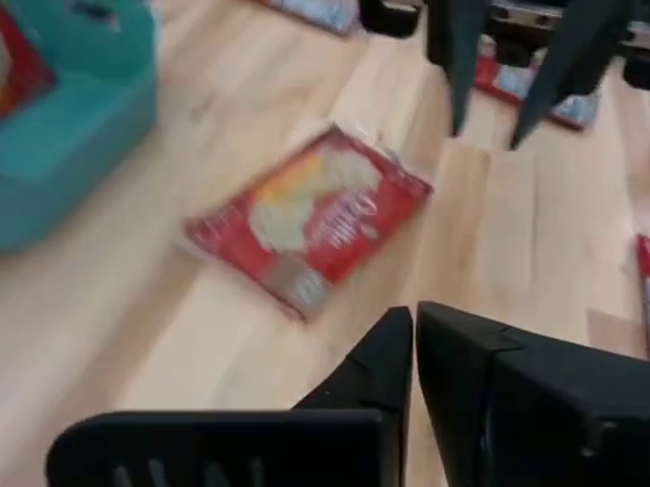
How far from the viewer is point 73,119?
36.3 cm

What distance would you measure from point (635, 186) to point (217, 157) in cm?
39.0

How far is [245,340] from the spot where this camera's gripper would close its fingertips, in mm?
177

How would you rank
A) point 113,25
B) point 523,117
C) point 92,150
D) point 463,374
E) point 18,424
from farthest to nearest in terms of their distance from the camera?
1. point 113,25
2. point 92,150
3. point 18,424
4. point 523,117
5. point 463,374

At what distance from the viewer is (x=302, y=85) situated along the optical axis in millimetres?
435

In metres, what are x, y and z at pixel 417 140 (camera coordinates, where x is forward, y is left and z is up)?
(0.403, -0.087, 0.097)

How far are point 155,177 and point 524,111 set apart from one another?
0.263 meters

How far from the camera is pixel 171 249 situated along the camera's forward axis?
0.302 meters

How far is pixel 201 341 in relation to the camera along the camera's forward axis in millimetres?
264

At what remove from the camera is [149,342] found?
261 millimetres

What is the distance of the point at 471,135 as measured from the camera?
0.417 m

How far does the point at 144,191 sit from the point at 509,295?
0.901ft

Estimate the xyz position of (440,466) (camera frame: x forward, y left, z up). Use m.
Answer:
(0.231, -0.063, -0.121)

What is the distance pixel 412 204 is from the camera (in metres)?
0.331

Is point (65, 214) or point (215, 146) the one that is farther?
point (215, 146)

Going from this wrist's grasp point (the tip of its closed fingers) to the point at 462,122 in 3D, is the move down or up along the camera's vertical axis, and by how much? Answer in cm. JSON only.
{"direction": "up", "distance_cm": 7.6}

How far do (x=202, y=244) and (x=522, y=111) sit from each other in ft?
0.675

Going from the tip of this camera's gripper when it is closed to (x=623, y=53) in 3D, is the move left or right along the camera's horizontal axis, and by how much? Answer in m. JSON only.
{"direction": "right", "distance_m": 0.133}

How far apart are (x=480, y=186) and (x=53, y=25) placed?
0.363m

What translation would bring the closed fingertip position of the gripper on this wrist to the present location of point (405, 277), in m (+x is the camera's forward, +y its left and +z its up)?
(0.199, -0.036, -0.004)

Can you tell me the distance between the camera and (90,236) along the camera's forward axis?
30.2 cm

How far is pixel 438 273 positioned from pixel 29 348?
25.1 centimetres

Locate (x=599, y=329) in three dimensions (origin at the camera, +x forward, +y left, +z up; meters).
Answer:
(0.295, -0.197, -0.062)

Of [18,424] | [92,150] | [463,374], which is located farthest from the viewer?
[92,150]

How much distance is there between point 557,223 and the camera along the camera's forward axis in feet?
1.166

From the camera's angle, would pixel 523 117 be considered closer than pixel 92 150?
Yes

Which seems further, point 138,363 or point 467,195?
point 467,195
